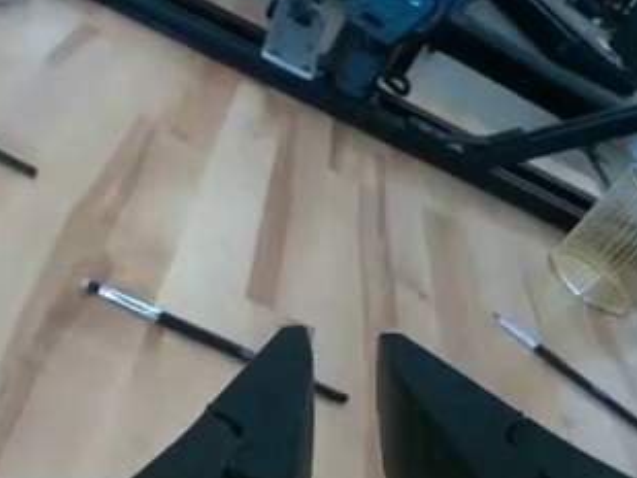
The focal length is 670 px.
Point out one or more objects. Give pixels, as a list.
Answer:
- gold wire cup [627, 237]

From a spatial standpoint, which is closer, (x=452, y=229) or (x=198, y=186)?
(x=198, y=186)

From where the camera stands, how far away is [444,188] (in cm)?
60.2

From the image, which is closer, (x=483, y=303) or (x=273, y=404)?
(x=273, y=404)

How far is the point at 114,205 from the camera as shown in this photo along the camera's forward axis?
372mm

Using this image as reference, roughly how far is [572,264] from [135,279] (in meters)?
0.39

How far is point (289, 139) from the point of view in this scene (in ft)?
1.75

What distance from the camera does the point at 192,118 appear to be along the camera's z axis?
0.48 meters

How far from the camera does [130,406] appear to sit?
0.923 feet

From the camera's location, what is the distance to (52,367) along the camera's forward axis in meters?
0.28

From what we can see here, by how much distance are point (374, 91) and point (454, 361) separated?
28.3 centimetres

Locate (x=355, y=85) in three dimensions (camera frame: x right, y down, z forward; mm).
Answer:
(32, -135, 592)

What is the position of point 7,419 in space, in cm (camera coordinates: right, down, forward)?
(-12.0, 6.9, 25.1)

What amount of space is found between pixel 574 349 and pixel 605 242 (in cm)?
10.8

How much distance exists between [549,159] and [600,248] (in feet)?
0.68

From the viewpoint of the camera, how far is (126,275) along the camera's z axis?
33.7 centimetres

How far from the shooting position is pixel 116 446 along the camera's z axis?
26.4 cm

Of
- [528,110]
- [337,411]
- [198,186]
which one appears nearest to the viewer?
[337,411]
